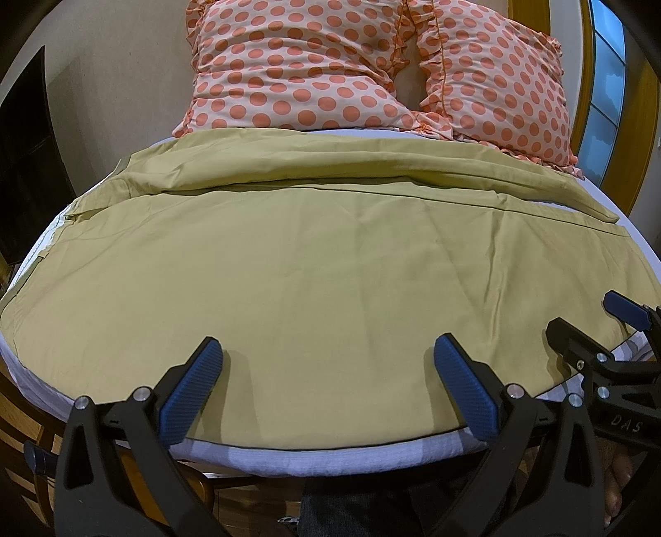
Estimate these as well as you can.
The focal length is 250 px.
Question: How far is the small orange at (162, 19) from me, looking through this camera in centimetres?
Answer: no small orange visible

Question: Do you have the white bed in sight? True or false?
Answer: true

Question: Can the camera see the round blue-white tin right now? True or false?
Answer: false

